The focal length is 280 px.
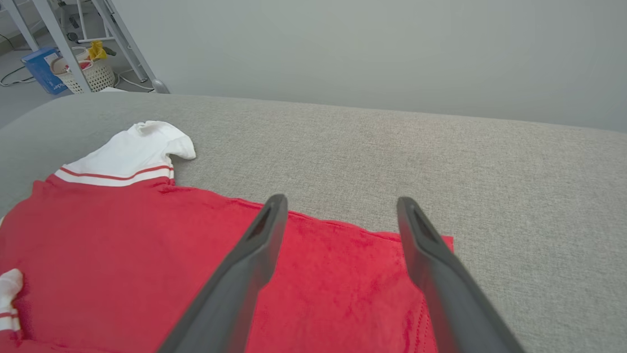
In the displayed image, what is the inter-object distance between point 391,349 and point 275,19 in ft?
1.84

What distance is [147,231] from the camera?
0.870 feet

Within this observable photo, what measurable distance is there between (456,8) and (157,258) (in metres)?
0.51

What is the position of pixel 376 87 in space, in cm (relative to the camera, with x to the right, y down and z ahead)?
(12.6, -17.8, 55.0)

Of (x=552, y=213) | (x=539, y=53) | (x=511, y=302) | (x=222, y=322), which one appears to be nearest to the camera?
(x=222, y=322)

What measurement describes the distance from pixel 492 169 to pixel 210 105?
39.4 cm

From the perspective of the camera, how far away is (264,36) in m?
0.57

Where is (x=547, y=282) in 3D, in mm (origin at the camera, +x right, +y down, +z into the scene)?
(168, 76, 185)

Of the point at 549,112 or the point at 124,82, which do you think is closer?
the point at 549,112

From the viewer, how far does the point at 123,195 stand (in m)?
0.31

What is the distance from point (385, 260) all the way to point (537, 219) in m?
0.14

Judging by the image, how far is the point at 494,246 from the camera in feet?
0.69

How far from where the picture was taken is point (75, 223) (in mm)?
289

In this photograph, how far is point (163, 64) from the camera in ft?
2.50

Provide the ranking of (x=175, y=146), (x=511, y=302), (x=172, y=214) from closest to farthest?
(x=511, y=302) < (x=172, y=214) < (x=175, y=146)

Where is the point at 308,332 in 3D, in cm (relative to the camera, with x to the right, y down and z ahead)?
(-0.3, 10.4, 18.4)

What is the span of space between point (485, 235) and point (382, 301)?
10.3 centimetres

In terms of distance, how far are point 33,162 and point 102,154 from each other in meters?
0.12

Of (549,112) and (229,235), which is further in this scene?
(549,112)

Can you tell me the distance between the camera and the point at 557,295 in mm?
178

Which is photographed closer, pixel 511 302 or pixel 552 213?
pixel 511 302

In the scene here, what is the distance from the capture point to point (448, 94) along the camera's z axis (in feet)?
1.65

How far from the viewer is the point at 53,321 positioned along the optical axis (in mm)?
222
